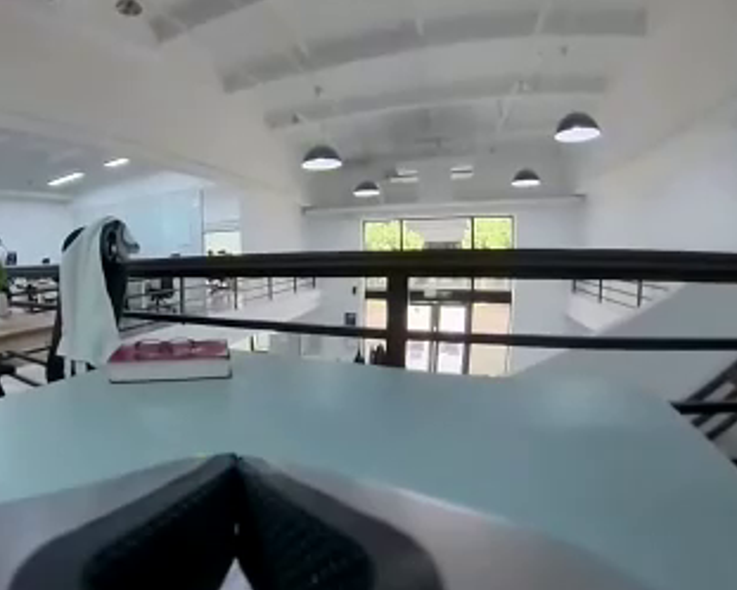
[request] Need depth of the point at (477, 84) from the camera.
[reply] The distance from the camera to the point at (477, 84) comes out to 5.69m.
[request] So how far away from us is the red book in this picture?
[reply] From the lens, the red book is about 0.72m away.
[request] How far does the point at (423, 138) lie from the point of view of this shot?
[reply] Along the camera's viewing axis, the point at (423, 138) is 6.80m out.
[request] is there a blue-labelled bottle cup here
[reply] No
